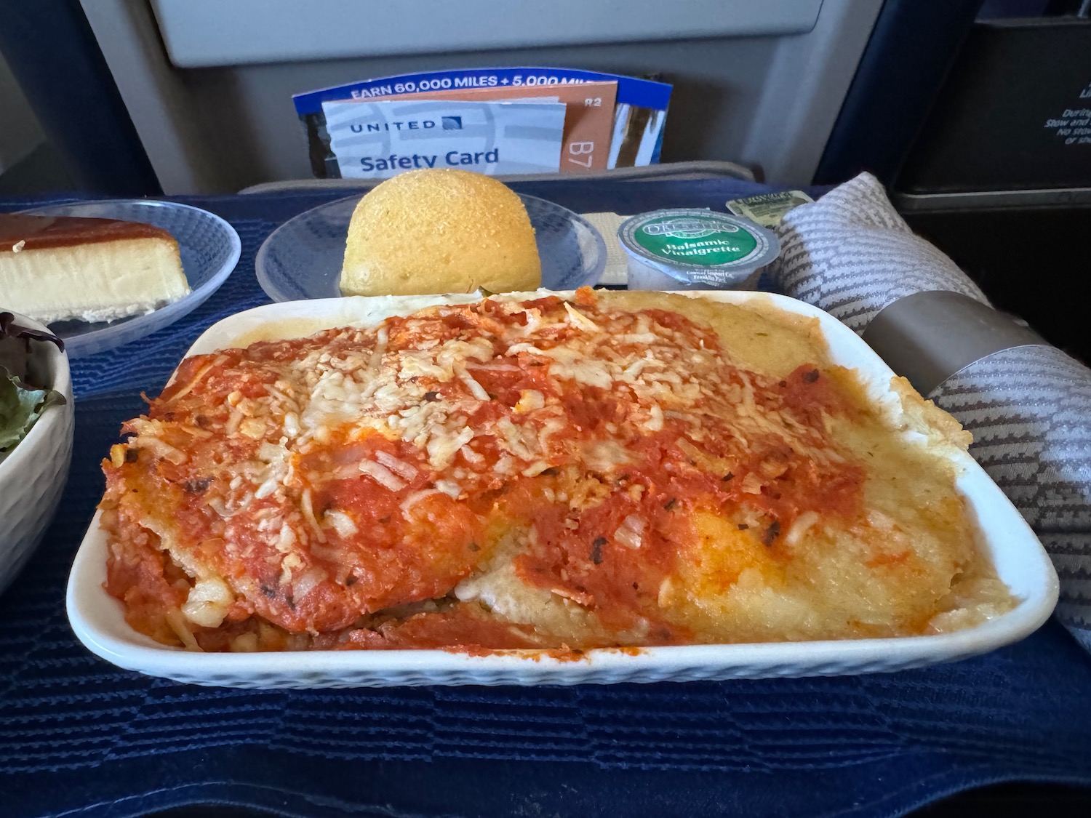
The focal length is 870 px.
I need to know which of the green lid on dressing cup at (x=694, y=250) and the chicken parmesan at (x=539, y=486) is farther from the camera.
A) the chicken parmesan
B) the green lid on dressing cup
B)
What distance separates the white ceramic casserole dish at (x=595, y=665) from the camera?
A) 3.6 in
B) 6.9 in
B)
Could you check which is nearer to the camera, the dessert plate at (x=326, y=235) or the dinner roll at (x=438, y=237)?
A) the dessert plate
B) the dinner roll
B)
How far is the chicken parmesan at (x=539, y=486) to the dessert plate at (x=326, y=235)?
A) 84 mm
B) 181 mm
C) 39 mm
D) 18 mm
B)
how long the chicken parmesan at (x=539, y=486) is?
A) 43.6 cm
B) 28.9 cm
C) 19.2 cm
C)
